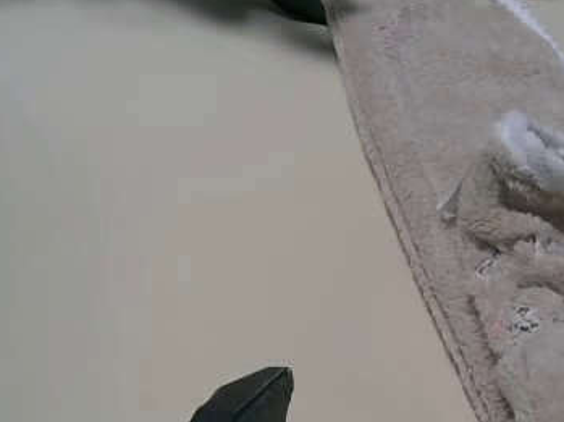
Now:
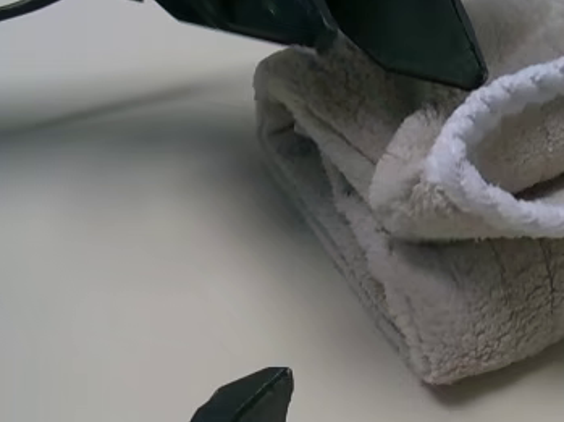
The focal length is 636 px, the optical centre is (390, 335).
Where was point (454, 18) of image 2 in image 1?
moved
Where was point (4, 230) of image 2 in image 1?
[89, 246]
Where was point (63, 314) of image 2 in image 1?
[142, 365]
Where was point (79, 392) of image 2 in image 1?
out of view
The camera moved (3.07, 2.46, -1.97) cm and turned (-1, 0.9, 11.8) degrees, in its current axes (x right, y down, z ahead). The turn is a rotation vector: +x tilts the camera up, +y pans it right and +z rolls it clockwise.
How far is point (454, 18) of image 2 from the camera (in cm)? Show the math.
In image 1: it moved, so can't triangulate
Depth by eye ≈ 16.7 cm
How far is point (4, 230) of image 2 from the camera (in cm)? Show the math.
In image 1: (89, 246)
Lens distortion: too large to triangulate
Depth by eye ≈ 21.0 cm
